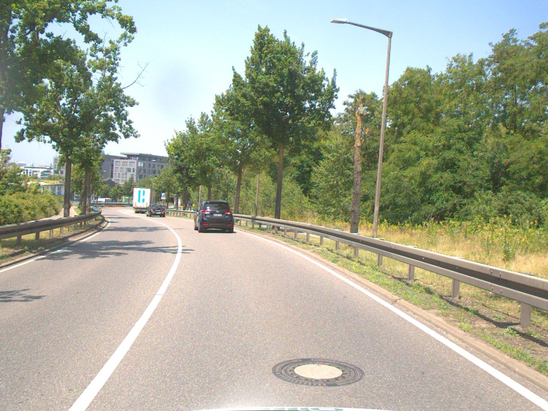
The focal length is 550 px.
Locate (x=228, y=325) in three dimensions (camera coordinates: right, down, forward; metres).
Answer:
(-0.57, 1.45, 7.03)

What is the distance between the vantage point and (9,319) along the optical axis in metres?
7.26

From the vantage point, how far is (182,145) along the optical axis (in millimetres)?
52091

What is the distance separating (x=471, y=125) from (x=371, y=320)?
30.4 meters

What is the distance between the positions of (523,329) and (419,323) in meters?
1.28

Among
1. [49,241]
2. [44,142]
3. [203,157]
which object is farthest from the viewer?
[203,157]

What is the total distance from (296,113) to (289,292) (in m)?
21.9

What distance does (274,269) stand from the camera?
12842mm

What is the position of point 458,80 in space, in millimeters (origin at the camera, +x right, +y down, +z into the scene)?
(12692, -8189, 38101)

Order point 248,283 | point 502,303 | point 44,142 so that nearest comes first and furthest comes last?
1. point 502,303
2. point 248,283
3. point 44,142

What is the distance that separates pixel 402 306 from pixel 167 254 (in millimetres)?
9282

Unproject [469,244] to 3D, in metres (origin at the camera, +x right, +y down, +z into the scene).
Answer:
(6.31, 1.21, 17.97)

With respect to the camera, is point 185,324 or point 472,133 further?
point 472,133

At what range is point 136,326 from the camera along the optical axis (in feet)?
22.6

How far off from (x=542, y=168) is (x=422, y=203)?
7.81 metres

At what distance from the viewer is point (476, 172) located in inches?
1270

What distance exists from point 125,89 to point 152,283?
18775mm

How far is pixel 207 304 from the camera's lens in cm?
858

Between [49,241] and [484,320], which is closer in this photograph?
[484,320]

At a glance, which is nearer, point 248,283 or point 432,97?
point 248,283

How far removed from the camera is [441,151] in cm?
3413

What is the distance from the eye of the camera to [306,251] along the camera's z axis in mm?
16942

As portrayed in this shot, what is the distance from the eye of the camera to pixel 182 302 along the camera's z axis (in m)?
8.65
